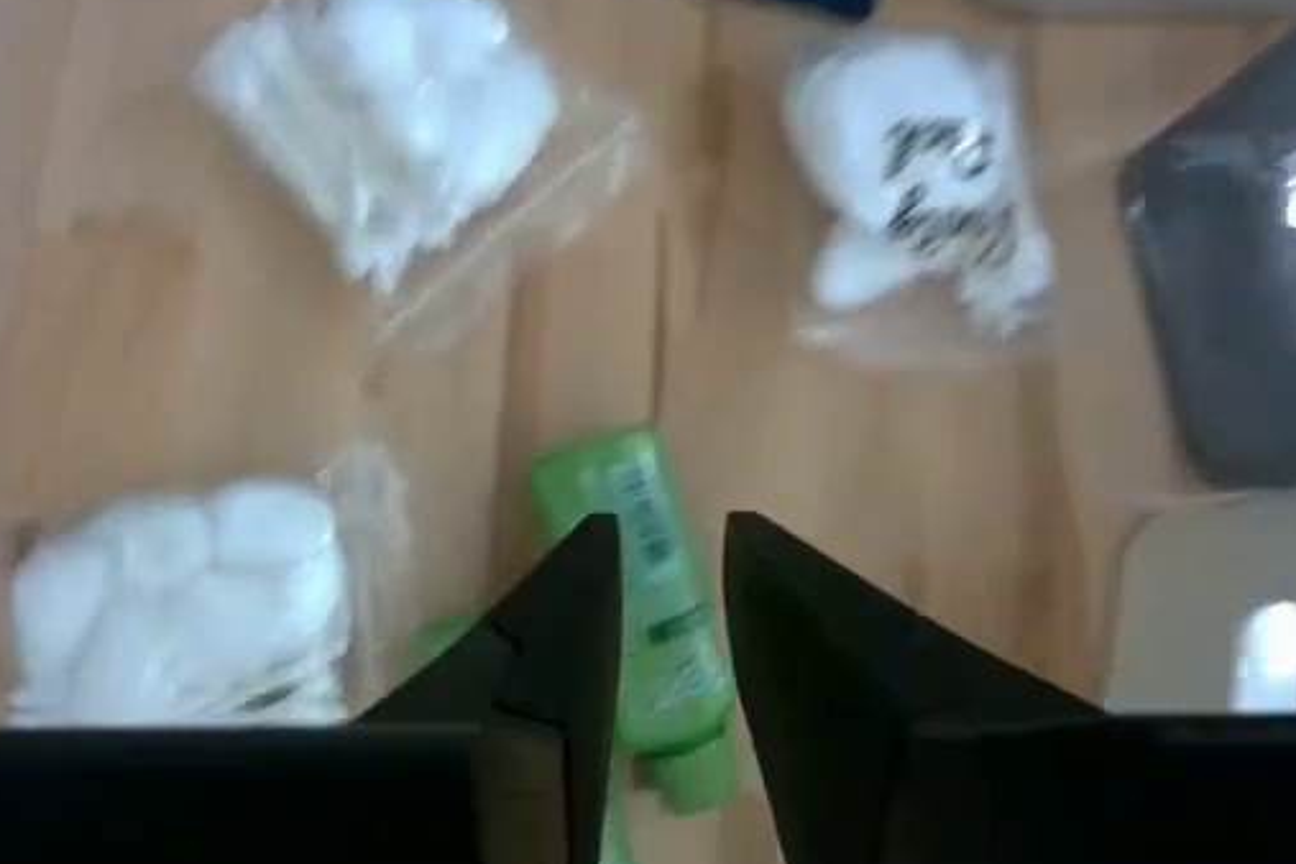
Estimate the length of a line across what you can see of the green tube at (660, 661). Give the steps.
Physical size ≈ 9.8 cm
Edge pixels: (588, 443), (710, 809)
Size in the image = √((710 - 588)² + (809 - 443)²) = 386 px
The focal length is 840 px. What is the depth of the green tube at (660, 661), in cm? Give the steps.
Distance = focal length × physical size / size in the image = 840 × 9.8 / 386 = 21.3 cm
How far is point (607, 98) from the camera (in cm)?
25.9
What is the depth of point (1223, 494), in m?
0.274
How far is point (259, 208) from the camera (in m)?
0.236
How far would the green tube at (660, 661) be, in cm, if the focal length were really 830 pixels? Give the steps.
Distance = focal length × physical size / size in the image = 830 × 9.8 / 386 = 21.1 cm
